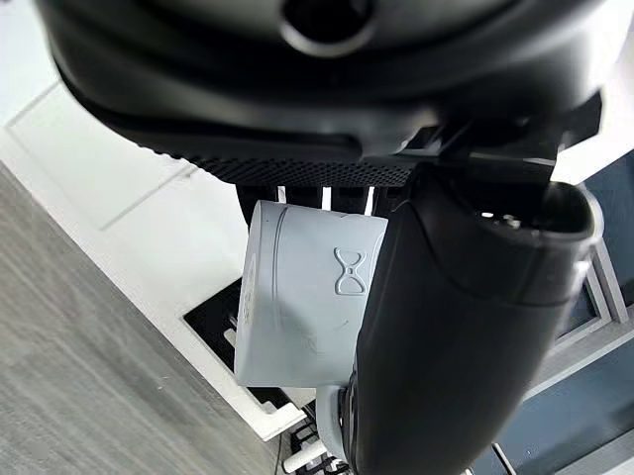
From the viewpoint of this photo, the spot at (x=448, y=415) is 66 mm away.
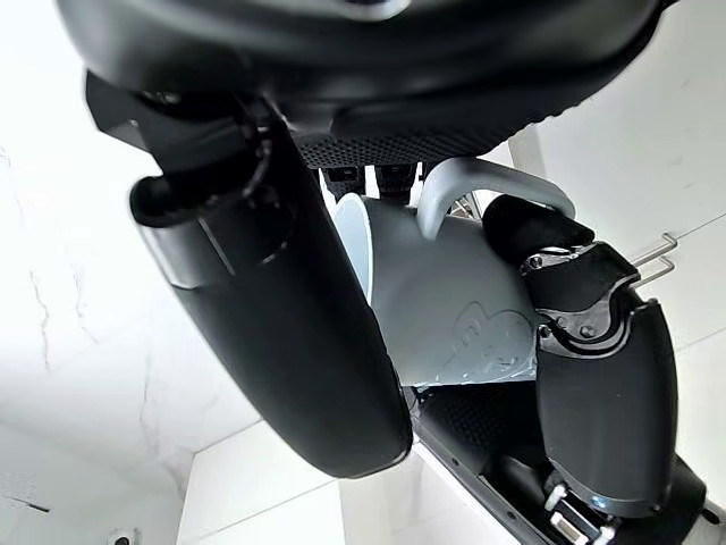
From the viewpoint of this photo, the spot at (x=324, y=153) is 78 mm away.
